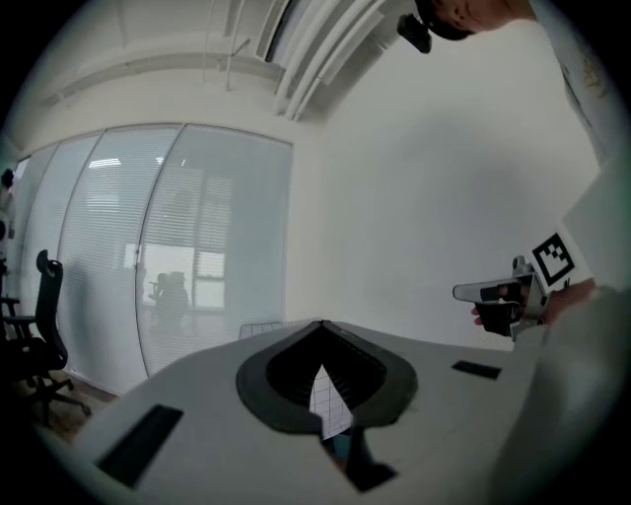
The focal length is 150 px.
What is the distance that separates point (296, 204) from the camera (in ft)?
3.845

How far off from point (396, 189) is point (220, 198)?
109.6cm

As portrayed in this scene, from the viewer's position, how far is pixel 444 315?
382mm

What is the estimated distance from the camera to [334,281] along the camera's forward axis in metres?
0.981

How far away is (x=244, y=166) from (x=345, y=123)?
2.989 feet

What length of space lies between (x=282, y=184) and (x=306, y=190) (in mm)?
209

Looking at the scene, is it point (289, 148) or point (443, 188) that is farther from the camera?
point (289, 148)

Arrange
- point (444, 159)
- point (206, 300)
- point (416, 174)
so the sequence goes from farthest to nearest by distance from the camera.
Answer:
1. point (206, 300)
2. point (416, 174)
3. point (444, 159)

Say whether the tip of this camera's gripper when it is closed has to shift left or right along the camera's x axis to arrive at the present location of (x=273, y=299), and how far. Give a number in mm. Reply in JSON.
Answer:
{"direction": "left", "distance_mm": 313}

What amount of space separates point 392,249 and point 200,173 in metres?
1.339

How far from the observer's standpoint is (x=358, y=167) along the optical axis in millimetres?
859

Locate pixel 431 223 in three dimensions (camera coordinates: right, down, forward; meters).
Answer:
(0.420, -0.100, 0.463)

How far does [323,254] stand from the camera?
1140 millimetres

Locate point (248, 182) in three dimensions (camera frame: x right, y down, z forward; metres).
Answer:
(-0.517, -0.517, 1.019)

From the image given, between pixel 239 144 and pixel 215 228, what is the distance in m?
0.753

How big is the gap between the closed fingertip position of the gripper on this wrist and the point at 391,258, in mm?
597

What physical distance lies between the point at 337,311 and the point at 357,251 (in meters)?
0.410

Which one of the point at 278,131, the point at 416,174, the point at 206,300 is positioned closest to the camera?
the point at 416,174

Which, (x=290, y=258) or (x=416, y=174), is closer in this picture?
(x=416, y=174)

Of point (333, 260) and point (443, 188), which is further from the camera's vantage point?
point (333, 260)

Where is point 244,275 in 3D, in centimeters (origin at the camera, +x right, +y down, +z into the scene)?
(-48.8, 16.8, 93.1)

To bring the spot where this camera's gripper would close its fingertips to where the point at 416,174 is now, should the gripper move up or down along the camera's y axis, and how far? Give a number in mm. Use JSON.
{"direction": "up", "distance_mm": 376}

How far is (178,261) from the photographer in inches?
29.39

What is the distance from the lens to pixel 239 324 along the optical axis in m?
0.869

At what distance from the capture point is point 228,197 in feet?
3.080

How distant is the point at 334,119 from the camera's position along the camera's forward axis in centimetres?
119.0

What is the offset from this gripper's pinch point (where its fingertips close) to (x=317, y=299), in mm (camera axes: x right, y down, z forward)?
(0, 332, 1030)
